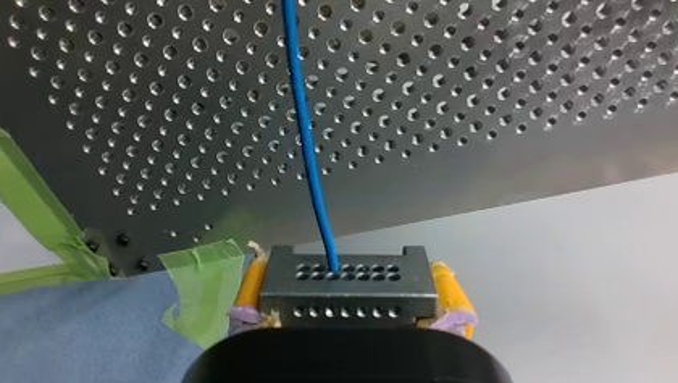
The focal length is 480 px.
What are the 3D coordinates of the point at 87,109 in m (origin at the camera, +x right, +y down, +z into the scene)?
(-0.169, -0.055, 0.332)

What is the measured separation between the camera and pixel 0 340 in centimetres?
51.9

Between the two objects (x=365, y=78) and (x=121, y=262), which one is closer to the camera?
(x=365, y=78)

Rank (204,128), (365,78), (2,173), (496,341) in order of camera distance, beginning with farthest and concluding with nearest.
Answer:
(496,341) > (2,173) > (204,128) > (365,78)

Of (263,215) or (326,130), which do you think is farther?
(263,215)

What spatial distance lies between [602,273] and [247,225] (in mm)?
317

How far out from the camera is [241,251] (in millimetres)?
415

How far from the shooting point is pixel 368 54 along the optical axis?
309 mm

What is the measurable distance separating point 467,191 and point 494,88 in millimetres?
86

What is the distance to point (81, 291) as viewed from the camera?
1.658 ft

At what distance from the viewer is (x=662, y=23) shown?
297 millimetres

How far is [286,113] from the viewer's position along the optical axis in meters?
0.335

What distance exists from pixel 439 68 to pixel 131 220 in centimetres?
26.6

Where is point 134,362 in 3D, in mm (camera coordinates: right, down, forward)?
(-228, 191, 541)

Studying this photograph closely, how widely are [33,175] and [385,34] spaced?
27.8 cm

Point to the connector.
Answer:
(347, 277)

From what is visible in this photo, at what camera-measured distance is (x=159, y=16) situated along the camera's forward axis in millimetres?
295

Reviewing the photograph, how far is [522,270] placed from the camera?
43.1cm
